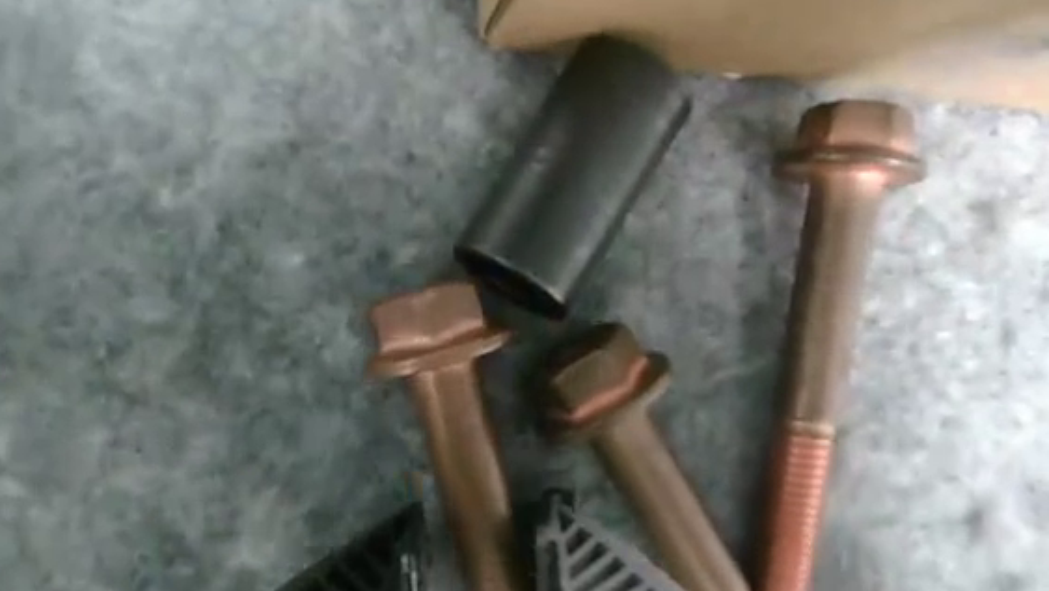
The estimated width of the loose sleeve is 1.7 centimeters.
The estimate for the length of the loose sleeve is 3.6 centimeters.
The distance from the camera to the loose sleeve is 10.6 centimeters.
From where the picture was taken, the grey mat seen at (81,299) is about 10.7 centimeters away.
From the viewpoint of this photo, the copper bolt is 11.0 centimeters away.
